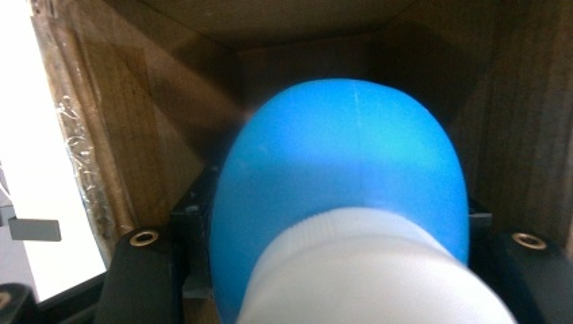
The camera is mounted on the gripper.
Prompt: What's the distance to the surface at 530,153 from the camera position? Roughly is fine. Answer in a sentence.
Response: The camera sees the surface at 530,153 at a depth of 7 cm.

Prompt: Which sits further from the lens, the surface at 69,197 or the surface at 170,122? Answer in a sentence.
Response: Of the surface at 170,122 and the surface at 69,197, the more distant from the viewpoint is the surface at 69,197.

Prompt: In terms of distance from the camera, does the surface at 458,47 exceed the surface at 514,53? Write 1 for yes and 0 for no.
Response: 1

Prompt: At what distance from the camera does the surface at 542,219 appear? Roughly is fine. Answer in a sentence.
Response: The range from the camera to the surface at 542,219 is 6 cm.

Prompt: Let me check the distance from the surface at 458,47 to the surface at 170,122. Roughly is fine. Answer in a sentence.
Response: The Euclidean distance from the surface at 458,47 to the surface at 170,122 measures 9 cm.

